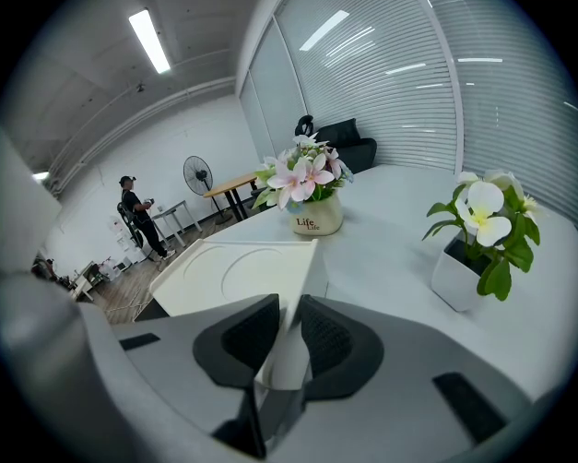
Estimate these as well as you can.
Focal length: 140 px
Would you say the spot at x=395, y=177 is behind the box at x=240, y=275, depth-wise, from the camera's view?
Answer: Yes.
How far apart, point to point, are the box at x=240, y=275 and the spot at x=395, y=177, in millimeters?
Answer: The distance is about 632 millimeters.
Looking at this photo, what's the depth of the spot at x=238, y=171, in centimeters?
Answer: Its depth is about 285.9 centimeters.
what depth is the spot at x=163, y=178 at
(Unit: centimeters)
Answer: About 227.9 centimeters from the camera.
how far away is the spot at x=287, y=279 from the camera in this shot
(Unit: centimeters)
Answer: Close to 13.0 centimeters.
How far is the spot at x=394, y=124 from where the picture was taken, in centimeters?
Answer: The camera is 49.4 centimeters from the spot at x=394, y=124.
